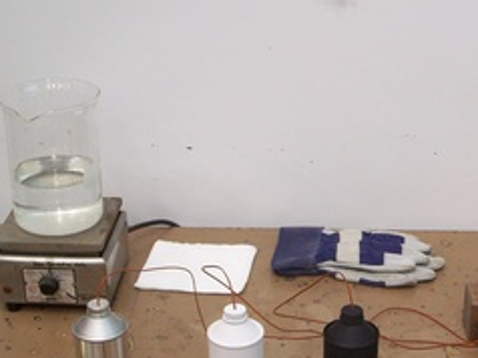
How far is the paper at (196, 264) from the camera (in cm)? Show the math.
Opposite edges: (144, 264), (251, 270)
Actual size ~ 17.1 cm
Size in the image = sqrt((251 - 144)**2 + (270 - 264)**2) = 107 px
Focal length ~ 1030 px
Depth = focal length * actual size / size in the image = 1030 * 17.1 / 107 = 164.6 cm
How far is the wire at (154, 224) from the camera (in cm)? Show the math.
Opposite edges: (128, 228), (179, 223)
Actual size ~ 8.5 cm
Size in the image = sqrt((179 - 128)**2 + (228 - 223)**2) = 51 px
Depth = focal length * actual size / size in the image = 1030 * 8.5 / 51 = 171.7 cm
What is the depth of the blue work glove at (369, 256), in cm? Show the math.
Opposite edges: (272, 253), (445, 264)
Actual size ~ 27.7 cm
Size in the image = sqrt((445 - 272)**2 + (264 - 253)**2) = 173 px
Depth = focal length * actual size / size in the image = 1030 * 27.7 / 173 = 164.9 cm
